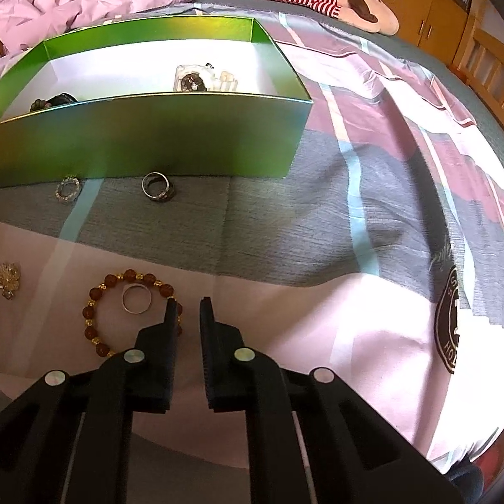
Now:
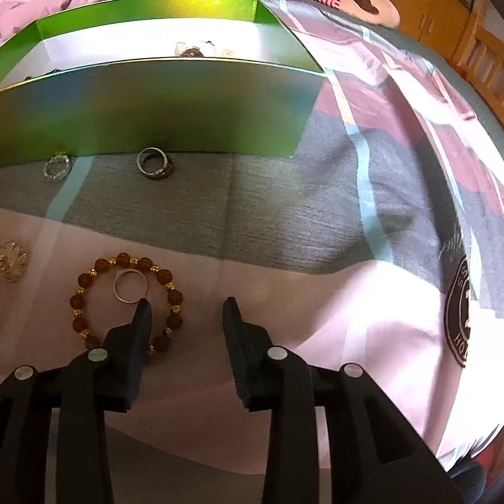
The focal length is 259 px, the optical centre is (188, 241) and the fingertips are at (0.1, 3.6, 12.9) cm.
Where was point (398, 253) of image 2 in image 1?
[385, 266]
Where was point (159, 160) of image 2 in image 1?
[162, 183]
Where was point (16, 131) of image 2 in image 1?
[28, 155]
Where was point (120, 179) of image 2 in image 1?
[126, 201]
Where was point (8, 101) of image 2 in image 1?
[20, 128]
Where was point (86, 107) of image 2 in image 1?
[93, 136]
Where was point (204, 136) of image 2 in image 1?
[204, 161]
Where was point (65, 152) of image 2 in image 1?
[76, 175]
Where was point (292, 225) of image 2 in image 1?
[284, 242]
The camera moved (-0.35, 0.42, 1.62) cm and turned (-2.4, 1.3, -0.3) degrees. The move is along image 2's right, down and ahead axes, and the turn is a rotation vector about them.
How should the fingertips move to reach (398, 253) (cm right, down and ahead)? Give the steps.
Same point in image 1: (385, 266)
Lens distortion: too large to triangulate
Depth: about 12.0 cm
Right of the camera: about 13.0 cm
Down from the camera: about 0.8 cm
Offset = (right, down, depth) - fingertips = (13.0, 0.8, 12.0) - (0.1, 3.6, 12.9) = (12.9, -2.8, -0.9) cm
Would closing now pinch that exact spot? no
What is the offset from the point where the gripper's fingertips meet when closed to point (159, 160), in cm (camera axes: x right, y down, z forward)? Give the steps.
Same point in image 1: (162, 183)
Lens distortion: too large to triangulate
Depth: about 16.6 cm
Right of the camera: about -1.9 cm
Down from the camera: about -5.4 cm
Offset = (right, down, depth) - fingertips = (-1.9, -5.4, 16.6) - (0.1, 3.6, 12.9) = (-2.0, -9.0, 3.7) cm
Would closing now pinch that exact spot? no
